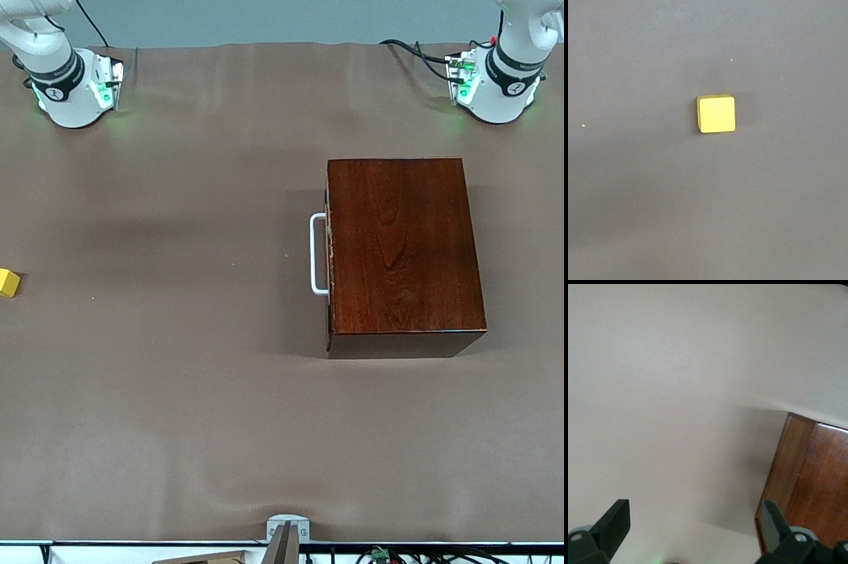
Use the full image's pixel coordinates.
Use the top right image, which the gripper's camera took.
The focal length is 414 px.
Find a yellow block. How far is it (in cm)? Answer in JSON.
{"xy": [716, 114], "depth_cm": 59.1}
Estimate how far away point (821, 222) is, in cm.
67.8
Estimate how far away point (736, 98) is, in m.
0.633
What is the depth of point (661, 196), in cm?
67.1
